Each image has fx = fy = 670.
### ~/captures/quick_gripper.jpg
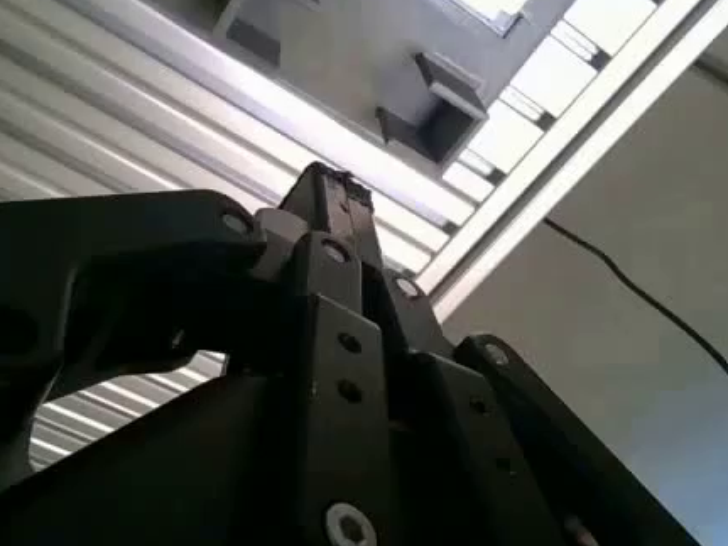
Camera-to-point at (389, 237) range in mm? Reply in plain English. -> I'd say 395mm.
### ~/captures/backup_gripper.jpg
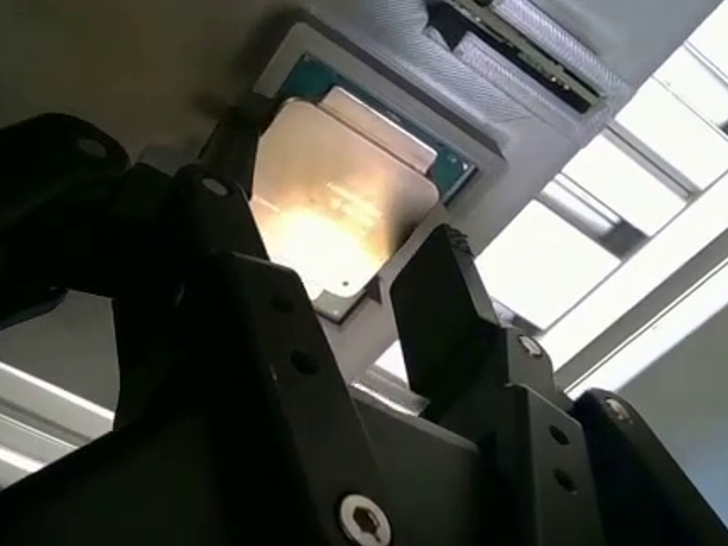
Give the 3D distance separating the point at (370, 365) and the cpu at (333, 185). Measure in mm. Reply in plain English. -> Roughly 70mm in a straight line.
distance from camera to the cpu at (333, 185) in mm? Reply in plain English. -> Around 147mm.
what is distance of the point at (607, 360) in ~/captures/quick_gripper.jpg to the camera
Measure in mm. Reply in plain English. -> 1634mm.
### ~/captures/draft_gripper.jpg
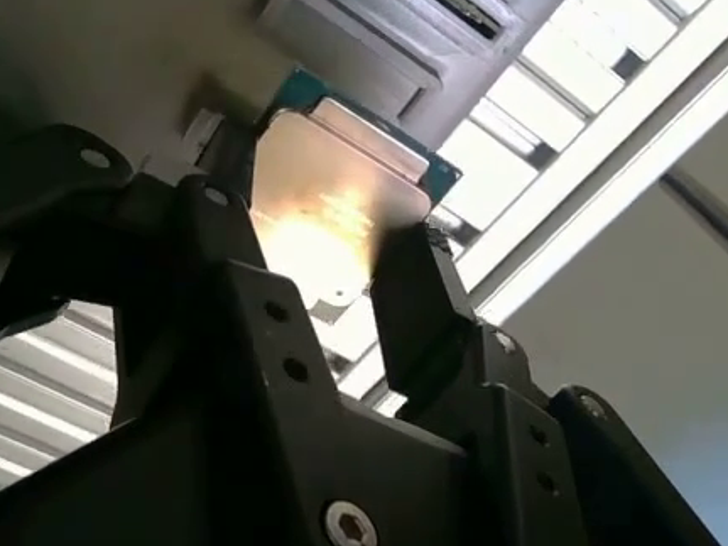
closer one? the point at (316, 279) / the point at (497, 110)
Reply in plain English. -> Looks like the point at (316, 279).
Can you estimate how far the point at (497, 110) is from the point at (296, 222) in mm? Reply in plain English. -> 115mm
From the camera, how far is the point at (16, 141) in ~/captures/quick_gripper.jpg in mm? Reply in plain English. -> Around 337mm.
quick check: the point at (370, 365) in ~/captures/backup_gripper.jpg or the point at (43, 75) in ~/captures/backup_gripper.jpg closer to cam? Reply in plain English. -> The point at (43, 75) in ~/captures/backup_gripper.jpg, it seems.
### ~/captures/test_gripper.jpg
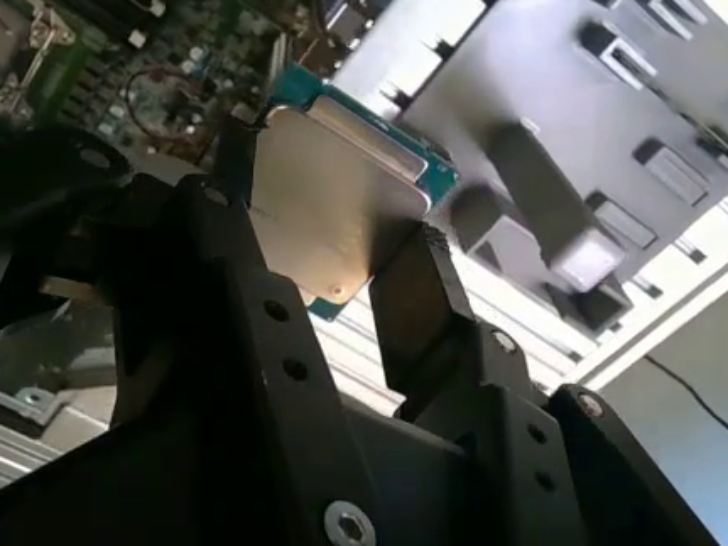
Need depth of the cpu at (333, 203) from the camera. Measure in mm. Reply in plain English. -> Roughly 146mm from the viewpoint.
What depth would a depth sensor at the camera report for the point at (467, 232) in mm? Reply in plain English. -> 445mm.
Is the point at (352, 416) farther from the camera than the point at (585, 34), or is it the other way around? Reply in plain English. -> The point at (585, 34), I'd say.
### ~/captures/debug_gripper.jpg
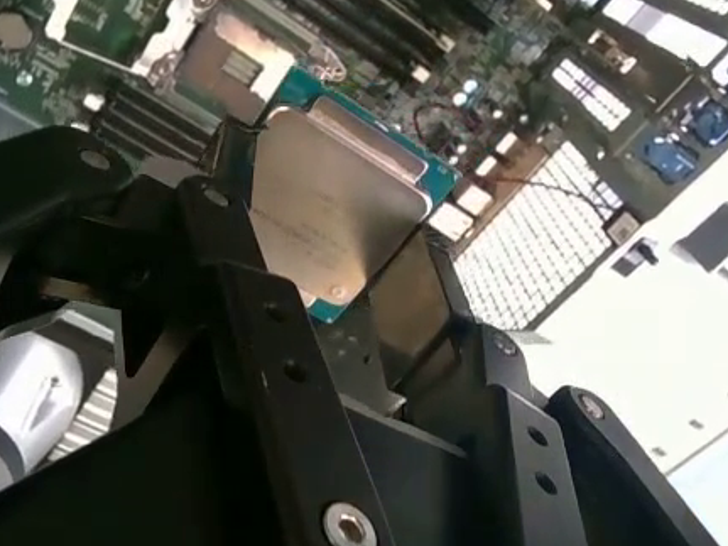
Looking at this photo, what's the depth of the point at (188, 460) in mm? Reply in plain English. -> 72mm from the camera.
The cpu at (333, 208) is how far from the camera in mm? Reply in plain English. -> The depth is 147mm.
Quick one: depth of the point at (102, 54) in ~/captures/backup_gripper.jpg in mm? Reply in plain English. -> Around 140mm.
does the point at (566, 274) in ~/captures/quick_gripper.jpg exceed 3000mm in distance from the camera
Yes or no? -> no
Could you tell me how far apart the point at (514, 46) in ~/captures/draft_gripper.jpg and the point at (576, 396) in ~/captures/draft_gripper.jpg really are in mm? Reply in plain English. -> They're about 130mm apart.
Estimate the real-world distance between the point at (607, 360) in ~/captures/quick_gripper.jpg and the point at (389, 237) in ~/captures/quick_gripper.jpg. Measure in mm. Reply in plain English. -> 1375mm or so.
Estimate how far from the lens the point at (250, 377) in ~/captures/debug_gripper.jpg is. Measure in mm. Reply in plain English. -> I'd estimate 74mm.
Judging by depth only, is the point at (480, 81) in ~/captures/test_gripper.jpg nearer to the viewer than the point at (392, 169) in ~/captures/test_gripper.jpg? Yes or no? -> no
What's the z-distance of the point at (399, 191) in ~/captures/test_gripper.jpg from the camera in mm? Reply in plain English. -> 146mm from the camera.
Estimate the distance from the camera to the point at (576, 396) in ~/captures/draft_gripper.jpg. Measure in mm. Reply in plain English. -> I'd say 116mm.
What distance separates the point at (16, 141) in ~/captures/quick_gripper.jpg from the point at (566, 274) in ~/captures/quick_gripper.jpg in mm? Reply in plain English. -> Somewhere around 1294mm.
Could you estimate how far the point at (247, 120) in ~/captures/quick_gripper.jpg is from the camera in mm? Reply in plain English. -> It's about 343mm away.
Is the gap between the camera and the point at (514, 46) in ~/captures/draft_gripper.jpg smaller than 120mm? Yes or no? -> no
